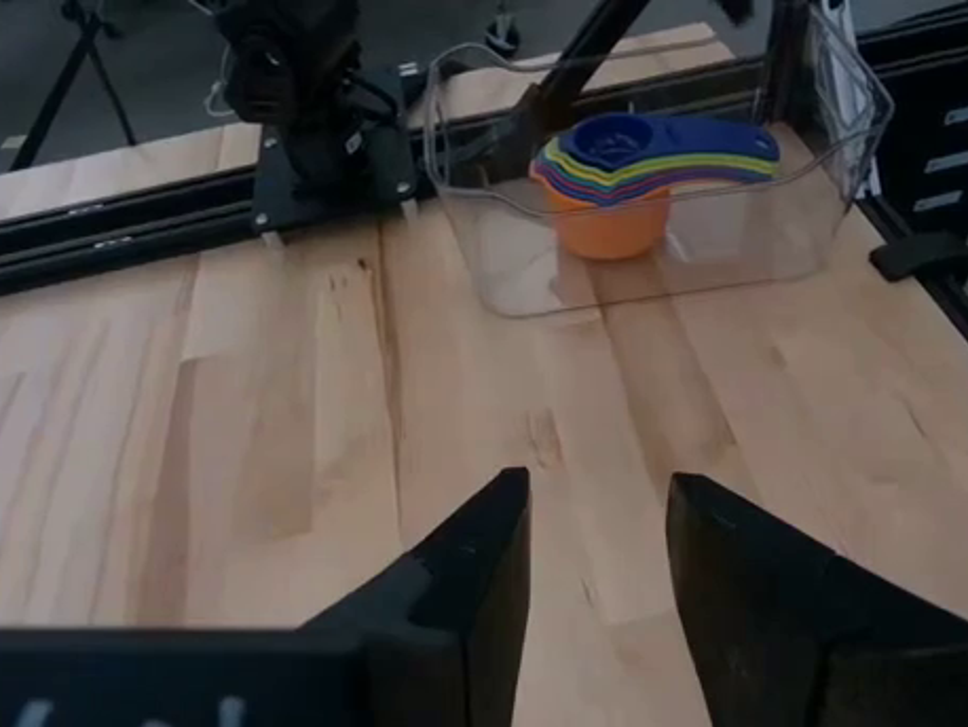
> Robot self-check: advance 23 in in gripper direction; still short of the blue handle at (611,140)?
nope
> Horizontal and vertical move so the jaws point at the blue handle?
right 1.1 in, up 2.1 in
